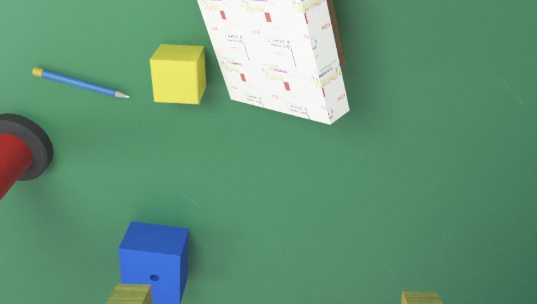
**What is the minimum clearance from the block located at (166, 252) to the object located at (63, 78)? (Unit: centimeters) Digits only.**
19.4

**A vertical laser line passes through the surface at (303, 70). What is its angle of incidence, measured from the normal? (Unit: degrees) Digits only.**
44

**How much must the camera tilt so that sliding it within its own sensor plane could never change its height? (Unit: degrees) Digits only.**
32

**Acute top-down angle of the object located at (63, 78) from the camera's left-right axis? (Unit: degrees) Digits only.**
16

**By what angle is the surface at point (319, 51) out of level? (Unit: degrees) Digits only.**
46

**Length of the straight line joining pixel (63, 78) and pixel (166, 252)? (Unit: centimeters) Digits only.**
25.1

